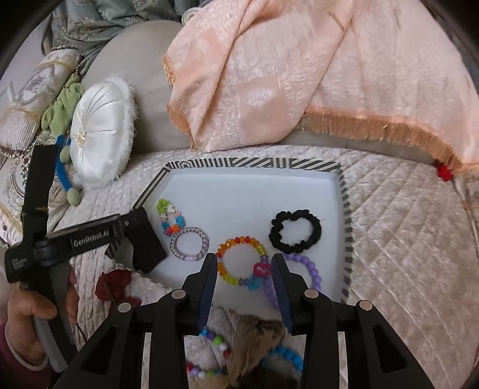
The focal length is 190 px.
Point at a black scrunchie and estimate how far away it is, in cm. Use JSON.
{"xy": [275, 237], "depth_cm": 22.5}
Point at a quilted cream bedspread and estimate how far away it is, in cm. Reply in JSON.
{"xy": [391, 257], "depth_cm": 17.2}
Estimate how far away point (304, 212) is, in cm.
23.2
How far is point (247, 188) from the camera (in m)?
0.301
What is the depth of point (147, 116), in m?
0.471
